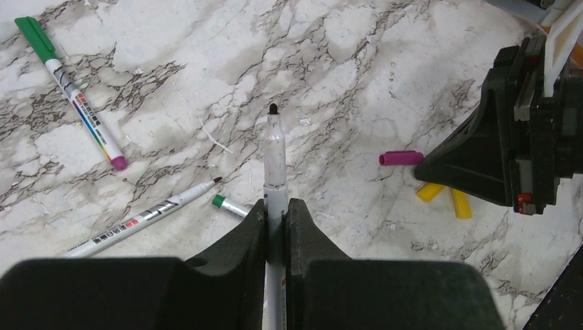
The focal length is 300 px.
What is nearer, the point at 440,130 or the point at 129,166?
the point at 129,166

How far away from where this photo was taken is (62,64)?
0.770ft

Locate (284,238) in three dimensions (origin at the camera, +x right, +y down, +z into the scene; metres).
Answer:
(-0.003, 0.022, 0.093)

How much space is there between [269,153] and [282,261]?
47 millimetres

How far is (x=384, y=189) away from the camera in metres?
0.28

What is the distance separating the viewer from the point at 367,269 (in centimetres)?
3.3

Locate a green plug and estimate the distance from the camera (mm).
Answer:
[218, 201], 230 mm

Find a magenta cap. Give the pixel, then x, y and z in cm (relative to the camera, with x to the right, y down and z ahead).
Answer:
[401, 158], at (9.9, -1.0, 27.7)

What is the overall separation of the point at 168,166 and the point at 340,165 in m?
0.15

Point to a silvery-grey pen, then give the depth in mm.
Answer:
(275, 155), 110 mm

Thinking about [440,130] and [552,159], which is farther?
[440,130]

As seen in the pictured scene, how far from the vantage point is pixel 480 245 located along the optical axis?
285 mm

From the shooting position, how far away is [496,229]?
0.960 ft

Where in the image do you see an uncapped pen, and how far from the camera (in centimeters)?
(148, 216), 21.5 centimeters

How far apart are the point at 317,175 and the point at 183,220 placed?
116 mm

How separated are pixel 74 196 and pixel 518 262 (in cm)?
39.5

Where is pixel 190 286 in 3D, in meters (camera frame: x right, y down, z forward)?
(-0.012, 0.013, 0.034)

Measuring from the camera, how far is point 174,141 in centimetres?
24.1

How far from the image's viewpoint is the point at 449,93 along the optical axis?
319 mm

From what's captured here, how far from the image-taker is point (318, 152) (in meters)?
0.27

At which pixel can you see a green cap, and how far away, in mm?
(37,39), 225 mm

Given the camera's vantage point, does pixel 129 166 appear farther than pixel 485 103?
Yes
